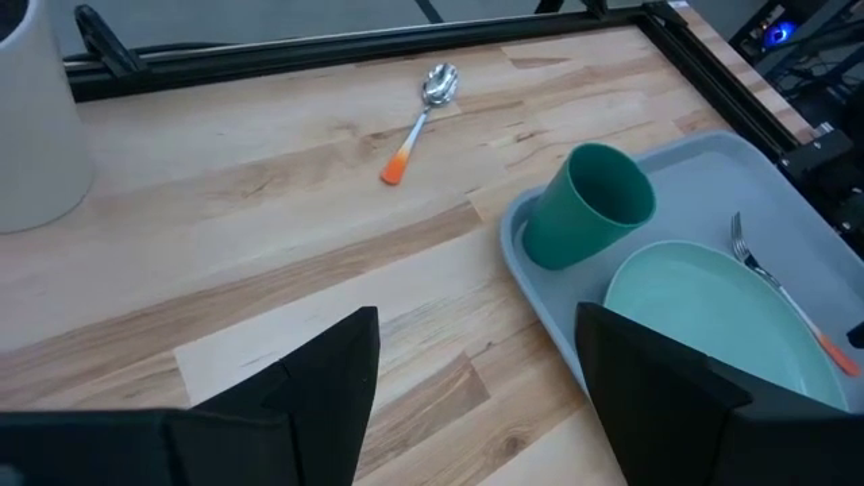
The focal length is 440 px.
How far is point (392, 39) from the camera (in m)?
0.481
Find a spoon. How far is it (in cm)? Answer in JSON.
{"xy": [439, 85], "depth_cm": 46.6}
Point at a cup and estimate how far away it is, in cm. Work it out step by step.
Location: (577, 220)
Endpoints: (523, 239), (638, 168)
Size in the image = sqrt((638 - 523)^2 + (239 - 168)^2) = 135 px
Actual size ≈ 11.1 cm
Depth = focal length * actual size / size in the image = 440 * 11.1 / 135 = 36.2 cm
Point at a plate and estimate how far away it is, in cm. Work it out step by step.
Location: (685, 290)
Endpoints: (624, 263), (824, 354)
Size in the image = sqrt((824 - 624)^2 + (354 - 263)^2) = 220 px
Actual size ≈ 21.5 cm
Depth = focal length * actual size / size in the image = 440 * 21.5 / 220 = 43.0 cm
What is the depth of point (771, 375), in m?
0.414
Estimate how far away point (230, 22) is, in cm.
158.2
